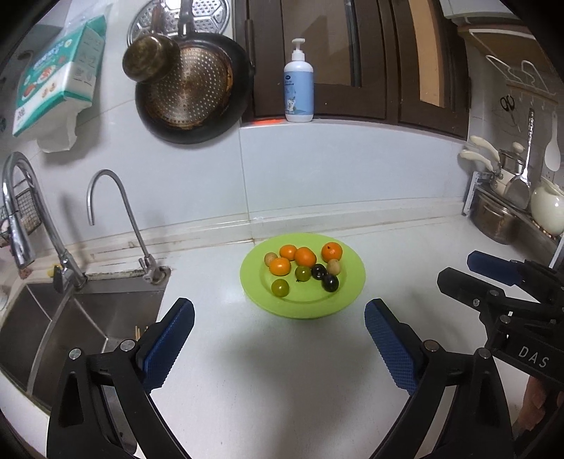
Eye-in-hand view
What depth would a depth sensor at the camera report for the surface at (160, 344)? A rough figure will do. 7 centimeters
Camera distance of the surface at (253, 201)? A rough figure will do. 46 centimeters
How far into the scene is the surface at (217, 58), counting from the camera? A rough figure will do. 25 centimeters
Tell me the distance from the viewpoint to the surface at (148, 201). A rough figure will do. 41 centimeters
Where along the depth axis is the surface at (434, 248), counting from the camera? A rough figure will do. 42 centimeters
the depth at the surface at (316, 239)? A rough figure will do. 45 centimeters
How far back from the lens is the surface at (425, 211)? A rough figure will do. 53 centimeters
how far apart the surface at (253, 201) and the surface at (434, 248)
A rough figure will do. 44 centimeters
